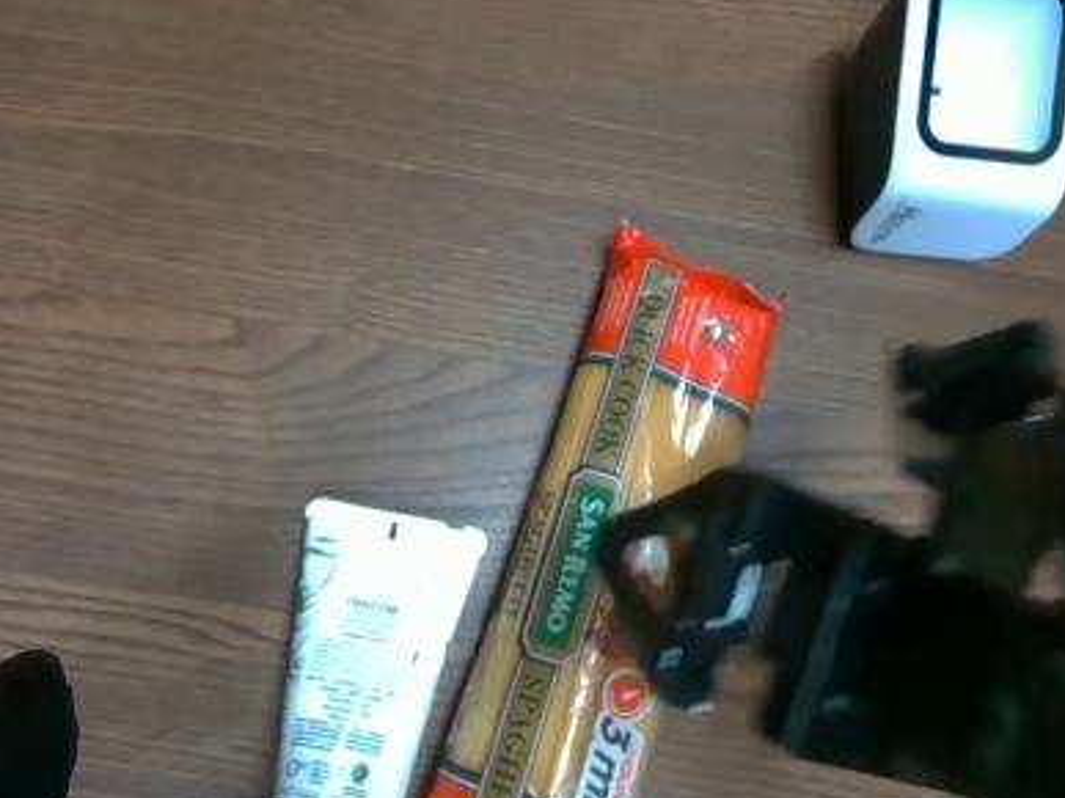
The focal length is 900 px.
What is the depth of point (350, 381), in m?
0.404
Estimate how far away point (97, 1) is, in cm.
43.5
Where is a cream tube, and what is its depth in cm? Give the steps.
Position in the image: (389, 565)
Opposite edges: (286, 688), (431, 704)
Apparent size = √((431 - 286)² + (704 - 688)²) = 146 px
Real size ≈ 5.7 cm
Distance from the camera = focal length × real size / apparent size = 900 × 5.7 / 146 = 35.1 cm
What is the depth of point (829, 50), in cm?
48.9
